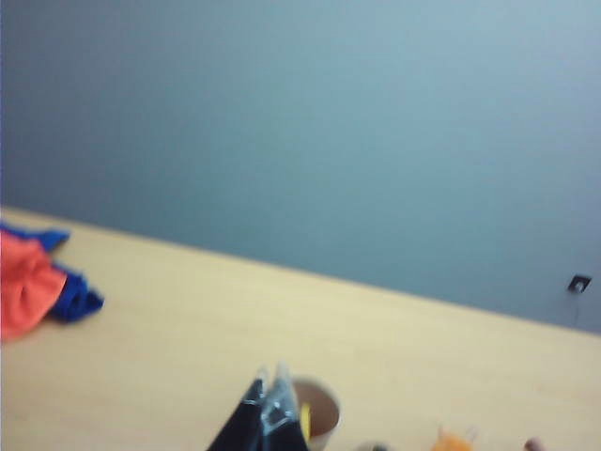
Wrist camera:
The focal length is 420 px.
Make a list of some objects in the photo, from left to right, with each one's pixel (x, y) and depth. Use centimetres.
1. orange cloth: [30, 286], 56.1 cm
2. blue cloth: [49, 239], 67.8 cm
3. blue cloth: [75, 302], 57.3 cm
4. yellow object: [180, 332], 60.3 cm
5. brown cup: [325, 411], 44.6 cm

